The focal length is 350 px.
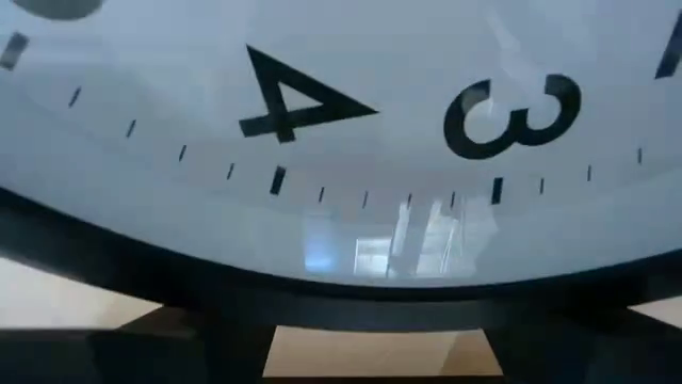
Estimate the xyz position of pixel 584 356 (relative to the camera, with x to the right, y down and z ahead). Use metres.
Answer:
(0.042, 0.028, 0.060)

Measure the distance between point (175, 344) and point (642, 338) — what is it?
69 millimetres

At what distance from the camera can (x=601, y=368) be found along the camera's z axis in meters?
0.056

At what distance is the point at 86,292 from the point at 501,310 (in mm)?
128

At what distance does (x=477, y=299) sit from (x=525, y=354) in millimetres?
19

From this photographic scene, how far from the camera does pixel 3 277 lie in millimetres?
109

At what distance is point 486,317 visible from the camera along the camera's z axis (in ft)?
0.235

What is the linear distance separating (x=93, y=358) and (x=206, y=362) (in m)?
0.025

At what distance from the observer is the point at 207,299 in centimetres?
6.4

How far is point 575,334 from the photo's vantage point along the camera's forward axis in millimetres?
61

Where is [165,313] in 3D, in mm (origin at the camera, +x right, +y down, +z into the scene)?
(-33, 22, 63)

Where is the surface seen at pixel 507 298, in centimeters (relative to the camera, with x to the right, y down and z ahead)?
(3.4, 2.1, 7.1)

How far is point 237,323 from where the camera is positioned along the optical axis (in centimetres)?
6.9

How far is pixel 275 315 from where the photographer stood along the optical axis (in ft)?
0.225

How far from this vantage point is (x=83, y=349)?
1.40 inches

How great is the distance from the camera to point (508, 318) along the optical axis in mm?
72

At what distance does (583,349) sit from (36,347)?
0.079m
